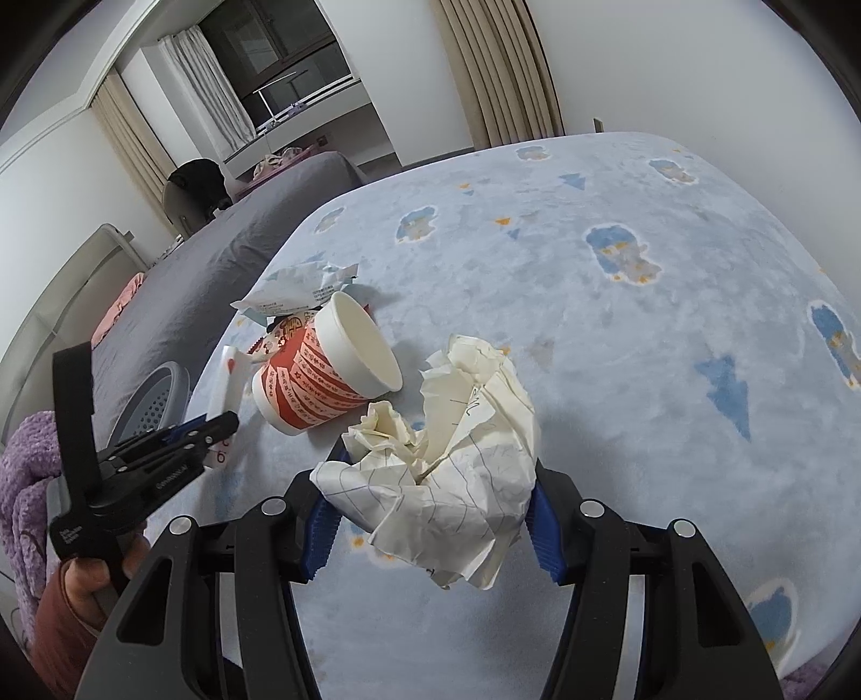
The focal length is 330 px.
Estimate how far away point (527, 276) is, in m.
0.241
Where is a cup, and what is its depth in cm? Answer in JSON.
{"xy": [339, 363], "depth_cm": 17.0}
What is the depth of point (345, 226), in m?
0.440
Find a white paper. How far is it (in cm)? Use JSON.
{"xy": [440, 497], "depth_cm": 8.0}
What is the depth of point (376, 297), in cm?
29.3
